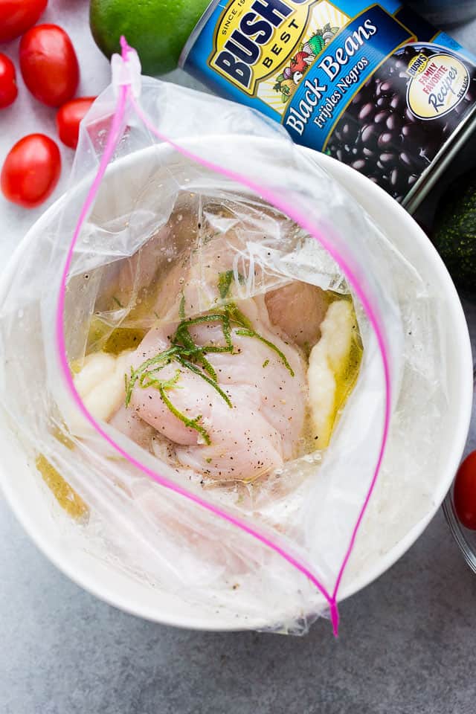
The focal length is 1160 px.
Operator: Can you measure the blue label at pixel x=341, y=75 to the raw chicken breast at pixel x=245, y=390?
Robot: 5.8 inches.
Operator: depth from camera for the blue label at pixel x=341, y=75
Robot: 20.3 inches.
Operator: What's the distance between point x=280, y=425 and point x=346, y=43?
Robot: 6.8 inches.
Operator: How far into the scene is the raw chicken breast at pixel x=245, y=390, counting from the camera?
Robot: 19.5 inches.
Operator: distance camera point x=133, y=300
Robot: 20.2 inches.
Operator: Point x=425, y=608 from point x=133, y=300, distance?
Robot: 8.1 inches.
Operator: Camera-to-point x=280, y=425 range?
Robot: 19.6 inches.
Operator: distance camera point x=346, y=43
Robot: 20.3 inches.
